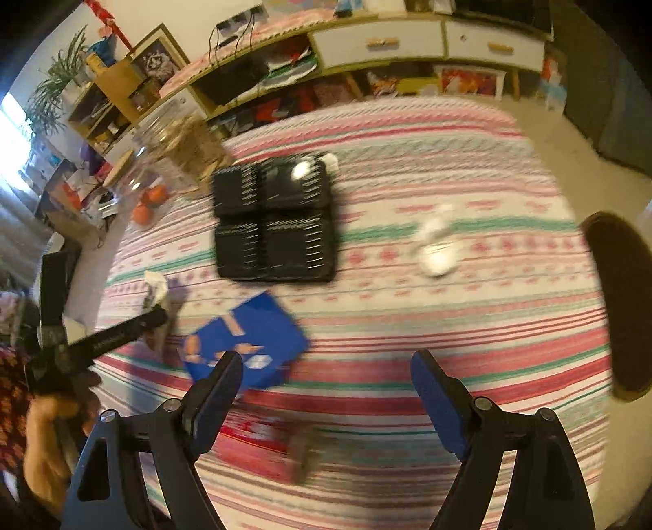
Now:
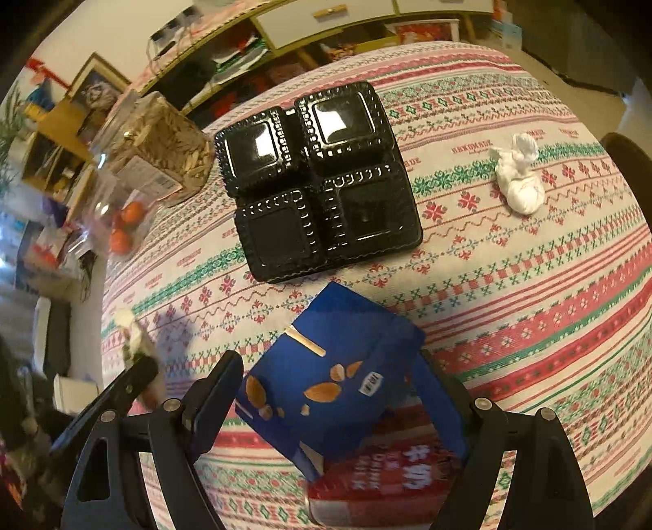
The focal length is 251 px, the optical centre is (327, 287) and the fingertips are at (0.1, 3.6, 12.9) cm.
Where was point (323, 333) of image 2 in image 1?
[246, 323]
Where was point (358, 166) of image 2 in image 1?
[296, 216]
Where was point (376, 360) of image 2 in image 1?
[268, 349]
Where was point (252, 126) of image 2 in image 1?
[234, 173]
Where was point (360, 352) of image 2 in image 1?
[264, 342]
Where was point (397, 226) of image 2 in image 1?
[305, 264]
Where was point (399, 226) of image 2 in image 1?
[307, 264]
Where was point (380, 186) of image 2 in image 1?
[298, 234]
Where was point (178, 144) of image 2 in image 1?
[201, 154]
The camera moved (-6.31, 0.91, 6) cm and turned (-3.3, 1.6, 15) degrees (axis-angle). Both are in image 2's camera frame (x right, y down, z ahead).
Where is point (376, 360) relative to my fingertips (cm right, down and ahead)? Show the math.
In image 1: (268, 349)
Lens distortion: small
Without the rotation = (268, 349) rotated by (3.3, -1.6, -15) degrees = (278, 348)
Disparity in x = 278 - 376 = -98 px
Pixels from centre = 278 - 327 = -49 px
Depth = (focal length · move right - pixels from centre · move ahead) / disparity = (251 · (-6.31) - (-49) · 6) / (-98) = (-1583.81 - (-294)) / (-98) = -1289.81 / (-98) = 13.2 cm
Right of the camera ≈ 2.7 cm
Down from the camera ≈ 4.0 cm
Offset = (right, down, depth) - fingertips = (2.7, 4.0, 13.2) - (0.1, 3.6, 12.9) = (2.6, 0.4, 0.3) cm
Would the fingertips close on that exact spot? maybe
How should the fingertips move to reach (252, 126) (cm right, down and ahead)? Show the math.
In image 1: (234, 173)
Lens distortion: too large to triangulate
Depth by eye ≈ 11.7 cm
Right of the camera ≈ -4.3 cm
Down from the camera ≈ -9.1 cm
Offset = (right, down, depth) - fingertips = (-4.3, -9.1, 11.7) - (0.1, 3.6, 12.9) = (-4.4, -12.7, -1.2) cm
Would the fingertips close on that exact spot? no
